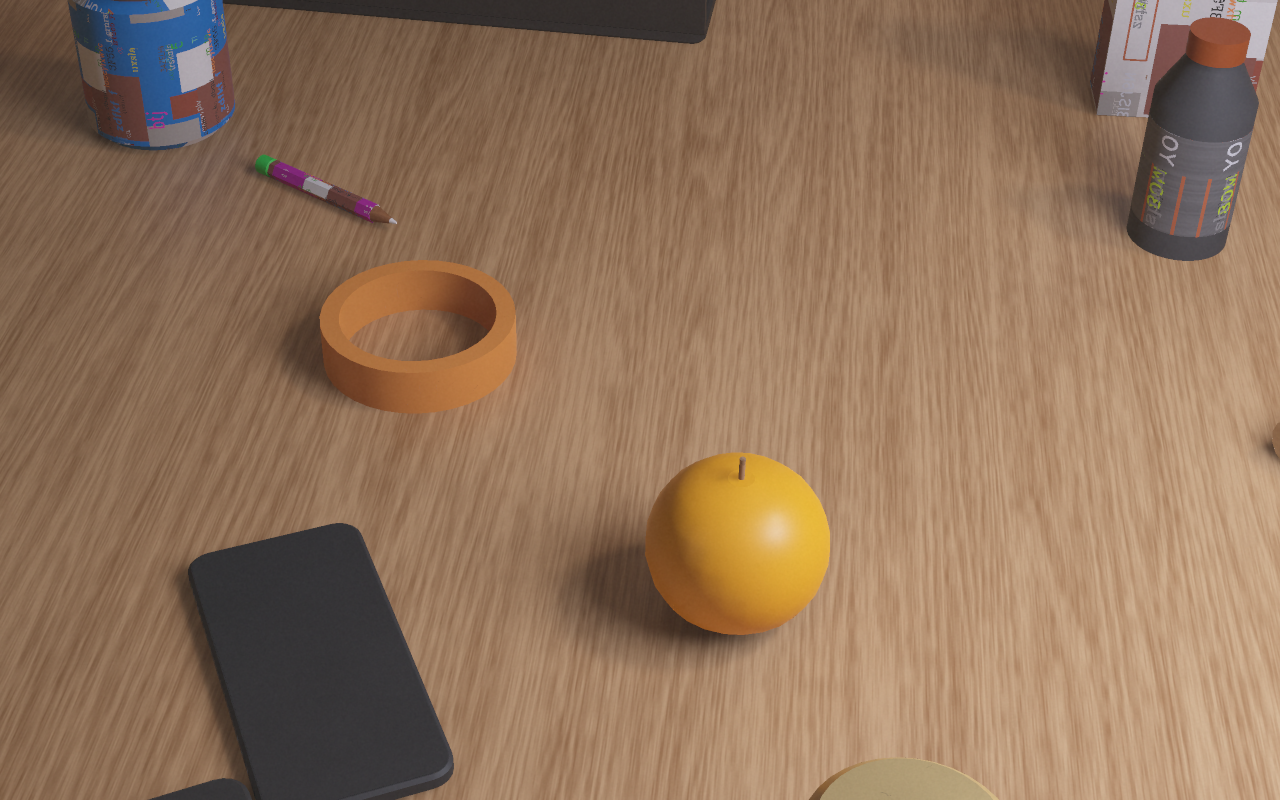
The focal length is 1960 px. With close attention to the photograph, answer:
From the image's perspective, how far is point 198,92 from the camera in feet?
3.600

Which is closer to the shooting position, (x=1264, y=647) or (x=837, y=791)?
(x=837, y=791)

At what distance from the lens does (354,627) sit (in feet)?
2.628

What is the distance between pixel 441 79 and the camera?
118.4 centimetres

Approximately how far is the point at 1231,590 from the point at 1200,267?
25.2 centimetres

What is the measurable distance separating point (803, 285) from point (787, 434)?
0.409 feet

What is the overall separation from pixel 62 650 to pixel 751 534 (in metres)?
0.285

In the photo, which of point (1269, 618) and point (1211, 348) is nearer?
point (1269, 618)

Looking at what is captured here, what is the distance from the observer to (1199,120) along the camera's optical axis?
99.0 centimetres

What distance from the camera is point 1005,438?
919mm

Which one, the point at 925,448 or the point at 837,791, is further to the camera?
the point at 925,448

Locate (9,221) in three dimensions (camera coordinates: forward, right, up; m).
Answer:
(1.052, -0.338, 0.096)

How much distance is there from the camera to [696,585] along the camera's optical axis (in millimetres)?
775

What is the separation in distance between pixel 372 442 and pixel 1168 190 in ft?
1.422

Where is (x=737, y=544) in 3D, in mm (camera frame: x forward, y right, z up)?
(768, 38, -57)

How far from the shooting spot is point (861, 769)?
59.5cm

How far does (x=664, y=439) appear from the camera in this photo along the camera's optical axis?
91.4 centimetres
